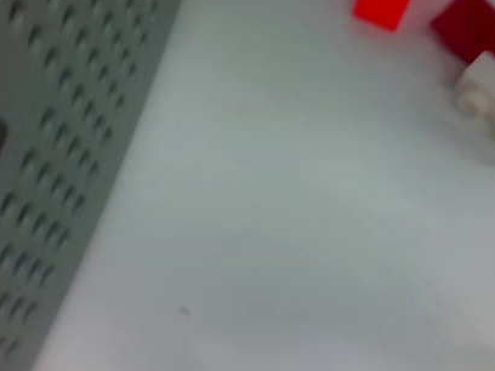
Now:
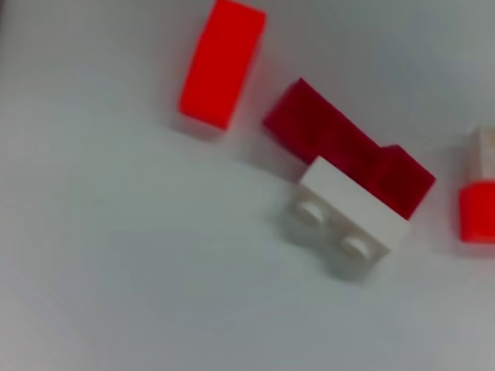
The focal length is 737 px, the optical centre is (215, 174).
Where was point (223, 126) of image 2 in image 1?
[393, 28]
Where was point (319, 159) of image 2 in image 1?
[484, 53]
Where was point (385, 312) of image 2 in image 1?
out of view
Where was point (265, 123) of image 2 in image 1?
[432, 24]
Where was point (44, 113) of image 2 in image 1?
[234, 13]
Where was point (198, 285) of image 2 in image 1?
[363, 164]
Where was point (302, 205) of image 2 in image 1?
[465, 97]
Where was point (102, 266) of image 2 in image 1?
[280, 142]
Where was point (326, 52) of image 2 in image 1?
out of view
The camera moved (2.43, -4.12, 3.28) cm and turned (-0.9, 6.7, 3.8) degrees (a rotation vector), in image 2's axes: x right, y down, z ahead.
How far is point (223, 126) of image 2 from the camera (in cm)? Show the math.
Match in image 1: (393, 28)
Lens distortion: small
With the camera's turn undone = (393, 28) rotated by (0.9, -6.7, -3.8) degrees = (294, 11)
Disparity in y = 11 - 126 = -115 px
Pixels from centre = 11 - 174 = -163 px
Depth = (focal length * move down - pixels from centre * move ahead) / disparity = (737 * (-4.12) - (-163) * 3.28) / (-115) = (-3036.44 - (-534.64)) / (-115) = -2501.8 / (-115) = 21.8 cm
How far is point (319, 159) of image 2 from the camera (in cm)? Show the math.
Match in image 1: (484, 53)
Lens distortion: small
With the camera's turn undone = (484, 53) rotated by (0.9, -6.7, -3.8) degrees = (382, 31)
Disparity in y = 31 - 159 = -128 px
Pixels from centre = 31 - 174 = -143 px
Depth = (focal length * move down - pixels from centre * move ahead) / disparity = (737 * (-4.12) - (-143) * 3.28) / (-128) = (-3036.44 - (-469.04)) / (-128) = -2567.4 / (-128) = 20.1 cm
